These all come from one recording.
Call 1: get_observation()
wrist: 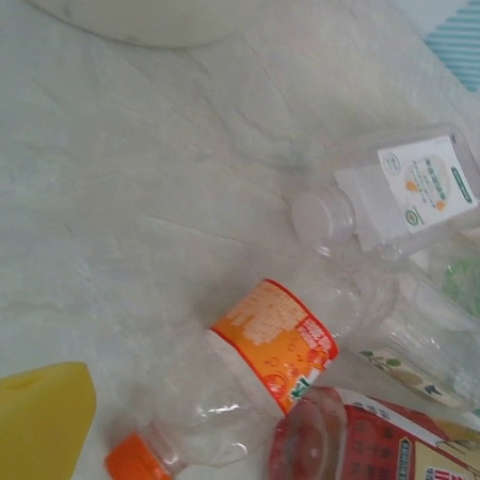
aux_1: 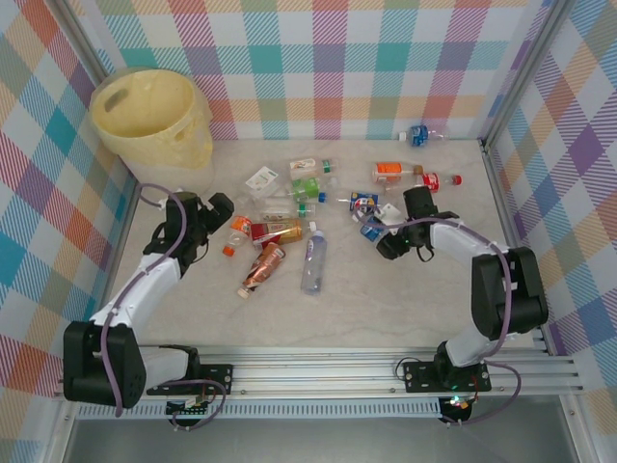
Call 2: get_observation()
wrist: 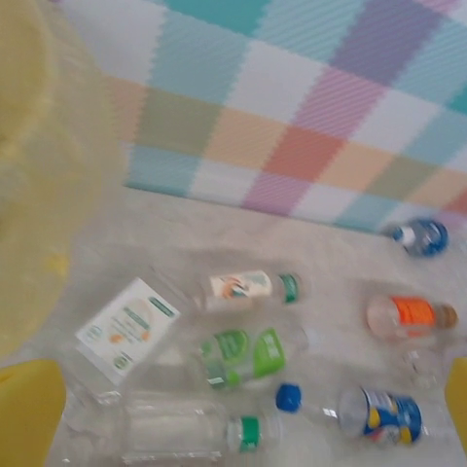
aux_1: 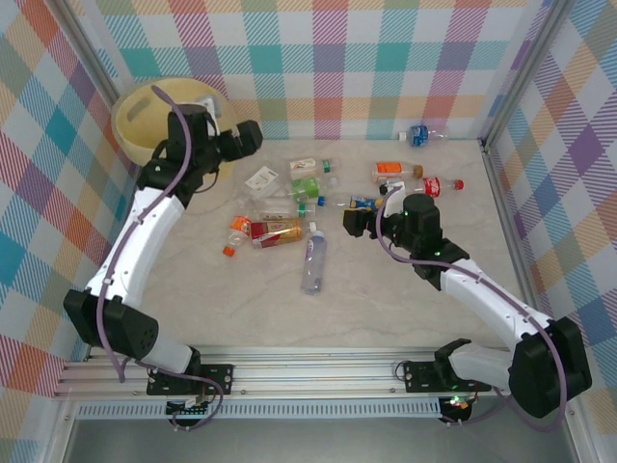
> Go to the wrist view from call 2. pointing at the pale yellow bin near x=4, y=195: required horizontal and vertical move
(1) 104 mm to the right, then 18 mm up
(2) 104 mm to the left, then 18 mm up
(2)
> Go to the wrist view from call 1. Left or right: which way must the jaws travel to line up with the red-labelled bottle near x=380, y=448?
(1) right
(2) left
(1)
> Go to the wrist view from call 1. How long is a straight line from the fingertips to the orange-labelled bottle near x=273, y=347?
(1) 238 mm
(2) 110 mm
(2)
